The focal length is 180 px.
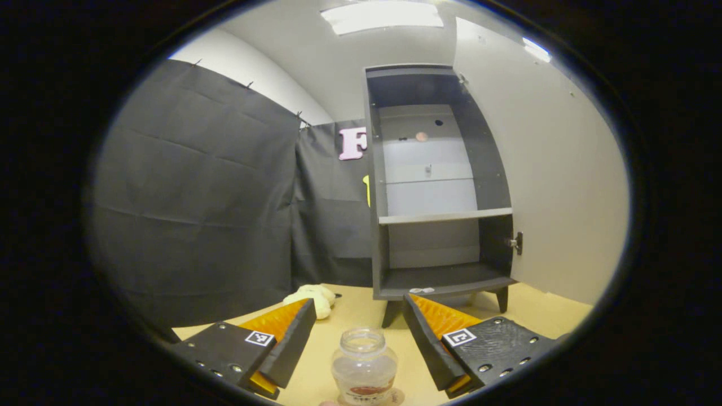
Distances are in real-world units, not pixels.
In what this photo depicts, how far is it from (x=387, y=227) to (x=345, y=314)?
0.43 meters

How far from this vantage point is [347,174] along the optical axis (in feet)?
4.30

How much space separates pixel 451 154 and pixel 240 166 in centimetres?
120.2

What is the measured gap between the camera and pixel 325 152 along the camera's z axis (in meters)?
1.40

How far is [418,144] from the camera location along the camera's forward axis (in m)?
0.77

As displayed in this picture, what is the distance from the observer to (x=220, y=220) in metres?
0.79

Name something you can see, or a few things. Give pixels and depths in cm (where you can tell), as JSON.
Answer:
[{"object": "cabinet", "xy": [435, 192], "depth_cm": 72.2}, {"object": "uncapped bottle", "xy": [364, 369]}, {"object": "tabletop", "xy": [541, 313]}]

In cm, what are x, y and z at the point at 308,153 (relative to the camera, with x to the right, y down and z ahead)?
(-43.1, -50.5, 141.0)

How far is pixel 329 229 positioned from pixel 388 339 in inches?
35.75

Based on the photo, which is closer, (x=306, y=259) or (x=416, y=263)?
(x=416, y=263)

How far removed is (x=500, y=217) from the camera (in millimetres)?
456

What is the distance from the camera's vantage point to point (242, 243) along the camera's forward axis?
890mm

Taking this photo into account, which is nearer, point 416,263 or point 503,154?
point 503,154

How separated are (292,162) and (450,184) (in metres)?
1.22

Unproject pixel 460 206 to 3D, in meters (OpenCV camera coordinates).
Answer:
(0.432, 0.003, 0.687)

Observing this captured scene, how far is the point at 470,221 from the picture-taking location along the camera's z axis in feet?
2.18

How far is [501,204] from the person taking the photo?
440mm

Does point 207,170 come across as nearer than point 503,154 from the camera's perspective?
No
